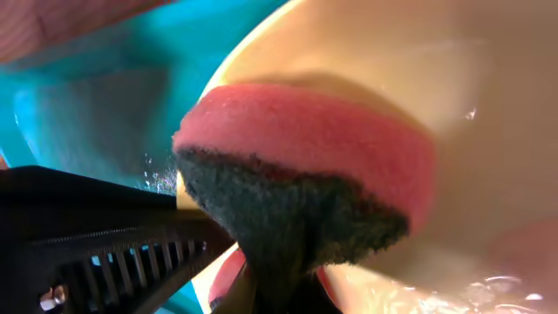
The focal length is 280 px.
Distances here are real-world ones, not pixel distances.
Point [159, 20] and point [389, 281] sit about 126 mm from each other.
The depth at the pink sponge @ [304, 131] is 71 mm.
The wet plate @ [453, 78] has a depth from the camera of 66 mm.
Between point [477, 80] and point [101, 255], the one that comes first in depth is point [477, 80].
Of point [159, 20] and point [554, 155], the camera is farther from point [159, 20].
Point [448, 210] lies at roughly 77 mm from the camera.
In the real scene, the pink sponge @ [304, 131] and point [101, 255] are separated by 71 mm, point to point.
